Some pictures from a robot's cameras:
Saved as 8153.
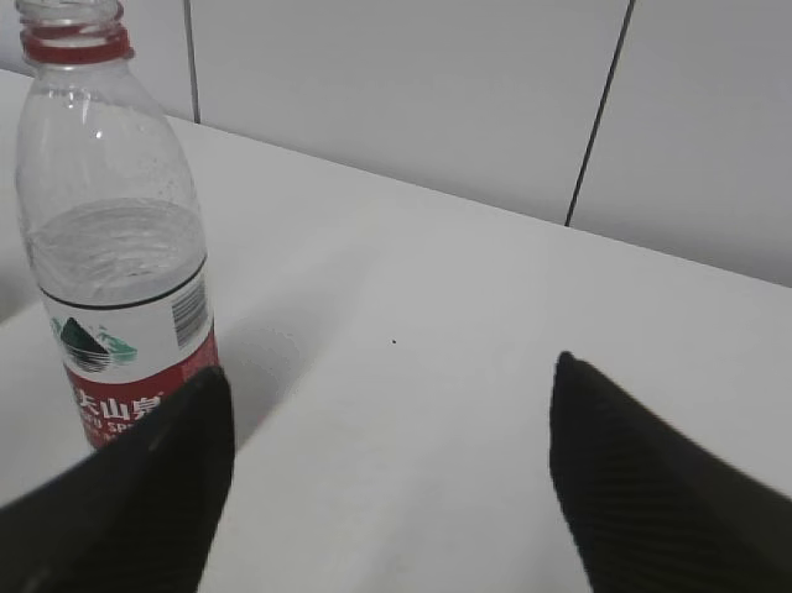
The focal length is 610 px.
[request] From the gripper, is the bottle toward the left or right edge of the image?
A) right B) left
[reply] B)
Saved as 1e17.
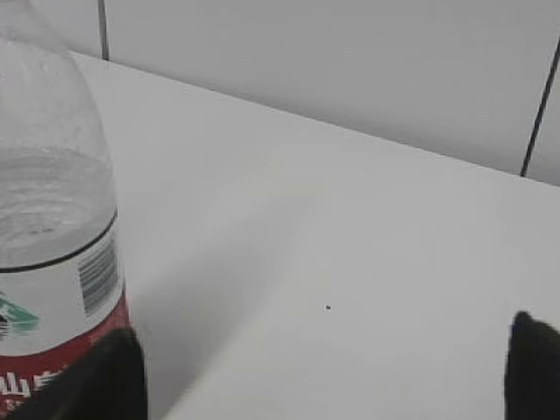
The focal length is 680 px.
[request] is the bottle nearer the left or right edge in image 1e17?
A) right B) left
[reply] B)
